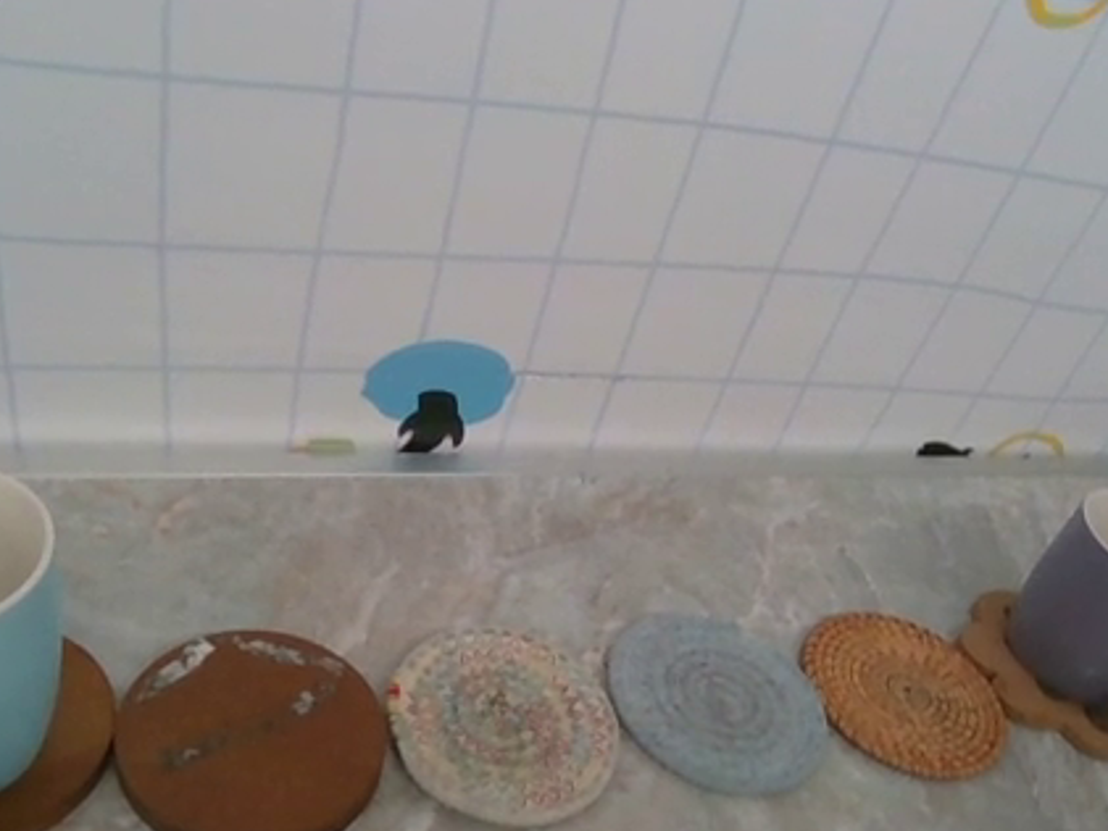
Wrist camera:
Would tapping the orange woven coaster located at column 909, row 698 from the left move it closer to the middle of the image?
No.
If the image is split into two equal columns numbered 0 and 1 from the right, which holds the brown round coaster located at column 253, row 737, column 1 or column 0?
Column 1.
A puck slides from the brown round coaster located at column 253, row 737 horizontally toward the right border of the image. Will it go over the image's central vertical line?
Yes.
